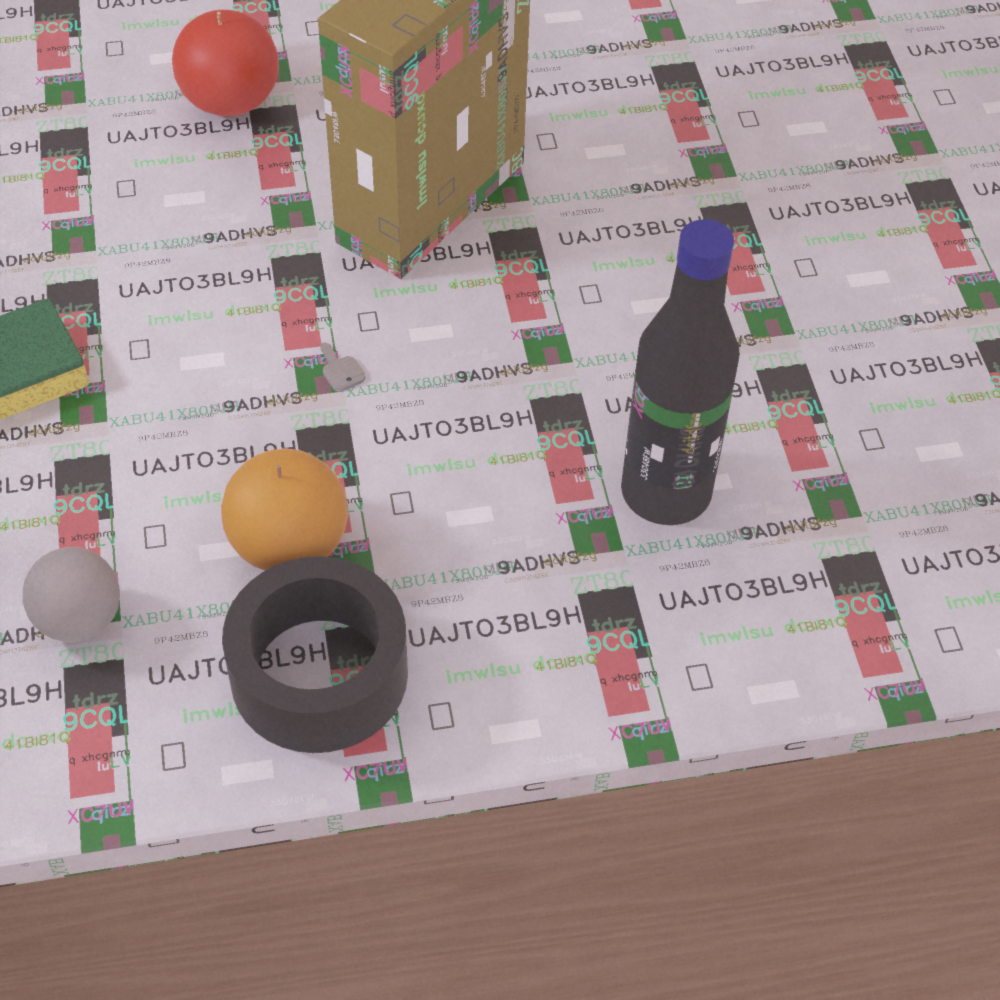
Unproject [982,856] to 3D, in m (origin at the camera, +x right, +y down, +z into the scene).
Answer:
(0.526, 0.389, 1.934)

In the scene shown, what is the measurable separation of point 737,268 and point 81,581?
0.52 meters

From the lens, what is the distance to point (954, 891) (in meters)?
1.91

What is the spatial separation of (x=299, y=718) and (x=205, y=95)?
1.757ft

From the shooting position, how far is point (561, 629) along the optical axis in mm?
1095

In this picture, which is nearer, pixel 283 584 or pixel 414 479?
pixel 283 584

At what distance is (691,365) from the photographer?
1022mm

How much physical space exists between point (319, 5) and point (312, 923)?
0.95 metres

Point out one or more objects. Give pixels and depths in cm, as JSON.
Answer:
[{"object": "ball", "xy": [71, 594], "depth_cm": 104.1}]

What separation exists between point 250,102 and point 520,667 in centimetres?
51.3

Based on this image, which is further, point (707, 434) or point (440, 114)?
point (440, 114)

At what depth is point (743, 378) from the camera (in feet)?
3.99

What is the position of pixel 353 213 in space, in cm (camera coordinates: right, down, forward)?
(-10.3, -20.1, 124.3)

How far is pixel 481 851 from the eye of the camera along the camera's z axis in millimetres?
1926

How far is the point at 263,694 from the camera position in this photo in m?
1.01

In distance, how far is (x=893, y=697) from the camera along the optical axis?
107.1 cm

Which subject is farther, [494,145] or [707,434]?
[494,145]

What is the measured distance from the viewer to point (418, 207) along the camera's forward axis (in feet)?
4.03
